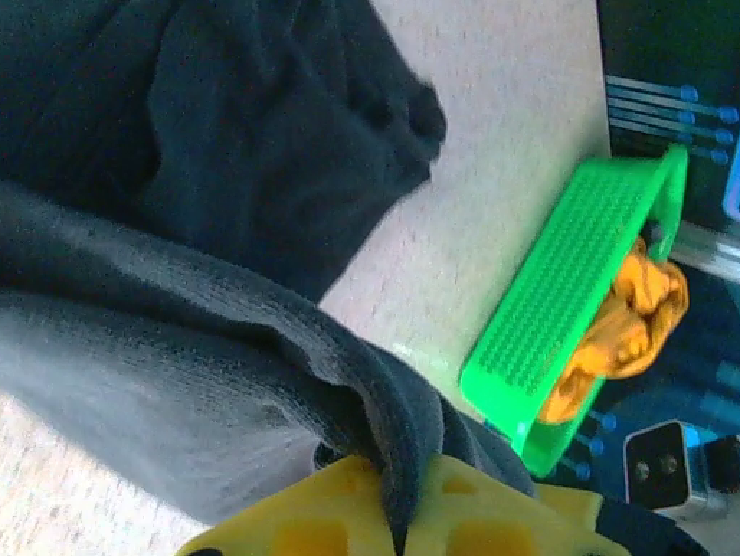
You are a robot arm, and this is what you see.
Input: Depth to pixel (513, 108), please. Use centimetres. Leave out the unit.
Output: 45.4
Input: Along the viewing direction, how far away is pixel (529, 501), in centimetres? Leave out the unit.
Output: 7.3
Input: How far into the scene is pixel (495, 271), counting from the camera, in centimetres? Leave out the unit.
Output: 55.8
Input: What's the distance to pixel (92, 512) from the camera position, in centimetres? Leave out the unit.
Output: 28.2
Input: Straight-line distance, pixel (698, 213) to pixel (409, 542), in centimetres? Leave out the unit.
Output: 77.8
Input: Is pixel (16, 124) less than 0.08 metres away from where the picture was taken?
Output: no
